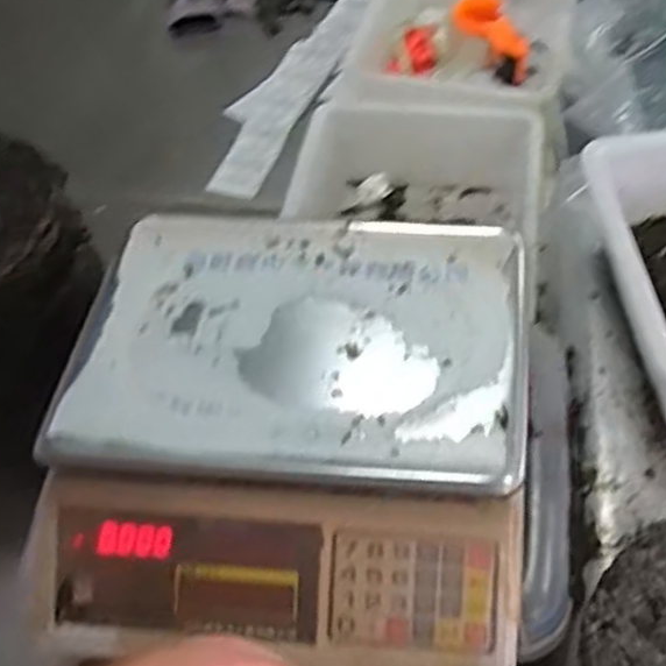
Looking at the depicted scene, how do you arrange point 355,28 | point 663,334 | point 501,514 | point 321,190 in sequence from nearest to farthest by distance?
point 501,514
point 663,334
point 321,190
point 355,28

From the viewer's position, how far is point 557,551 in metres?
0.636

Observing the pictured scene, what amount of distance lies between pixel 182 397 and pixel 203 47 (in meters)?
0.966

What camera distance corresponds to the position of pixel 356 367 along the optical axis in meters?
0.596

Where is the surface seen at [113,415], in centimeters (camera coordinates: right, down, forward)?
(-14.8, 5.6, 59.3)

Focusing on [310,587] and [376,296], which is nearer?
[310,587]

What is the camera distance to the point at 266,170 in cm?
112.8

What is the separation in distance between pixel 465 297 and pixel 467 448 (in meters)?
0.133

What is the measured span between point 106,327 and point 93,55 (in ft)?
3.787

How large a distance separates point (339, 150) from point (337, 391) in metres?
0.538

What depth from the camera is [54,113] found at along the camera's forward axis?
1.766m

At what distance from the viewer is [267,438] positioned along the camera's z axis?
1.875 ft

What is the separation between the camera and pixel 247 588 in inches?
22.62

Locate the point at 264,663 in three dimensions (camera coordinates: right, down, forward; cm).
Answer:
(-3.4, 16.8, 43.9)

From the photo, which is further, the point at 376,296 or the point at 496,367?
the point at 376,296

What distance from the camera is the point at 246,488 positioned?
0.576 metres

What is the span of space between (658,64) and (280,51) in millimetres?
575

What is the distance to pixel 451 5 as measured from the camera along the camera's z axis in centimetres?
123.8

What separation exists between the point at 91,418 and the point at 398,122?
599mm

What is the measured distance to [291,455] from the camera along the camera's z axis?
1.828 feet

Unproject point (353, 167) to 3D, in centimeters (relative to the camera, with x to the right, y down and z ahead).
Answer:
(2.6, -20.8, 106.0)

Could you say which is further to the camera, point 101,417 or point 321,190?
point 321,190

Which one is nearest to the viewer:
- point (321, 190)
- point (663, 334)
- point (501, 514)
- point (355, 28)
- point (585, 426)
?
point (501, 514)
